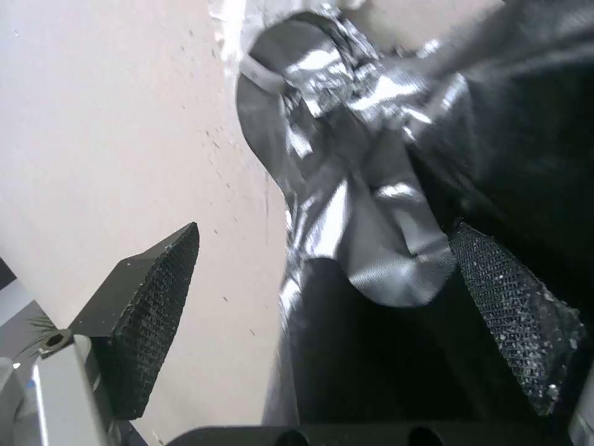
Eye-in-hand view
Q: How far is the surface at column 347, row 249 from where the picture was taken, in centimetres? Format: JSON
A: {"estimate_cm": 12.3}
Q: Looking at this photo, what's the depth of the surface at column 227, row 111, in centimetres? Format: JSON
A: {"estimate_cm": 19.5}
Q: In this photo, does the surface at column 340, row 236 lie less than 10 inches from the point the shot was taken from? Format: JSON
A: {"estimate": true}
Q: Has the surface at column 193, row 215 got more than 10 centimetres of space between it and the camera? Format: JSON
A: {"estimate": true}
